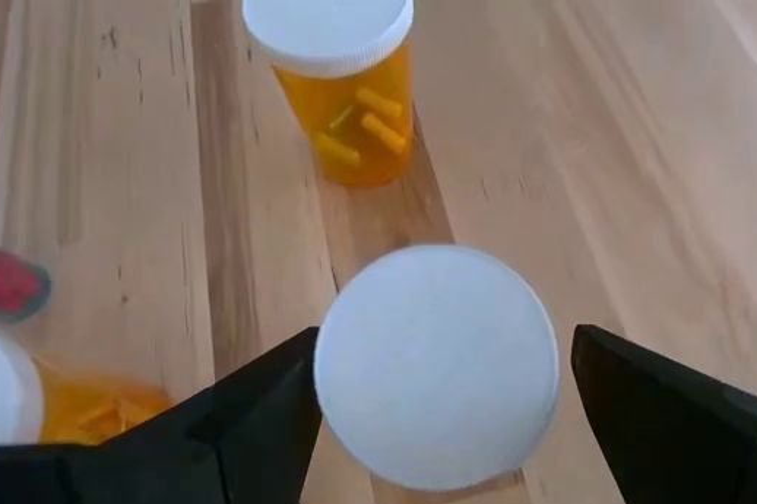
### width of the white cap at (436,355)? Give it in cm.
roughly 4.3 cm

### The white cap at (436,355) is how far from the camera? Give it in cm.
The depth is 8.5 cm.

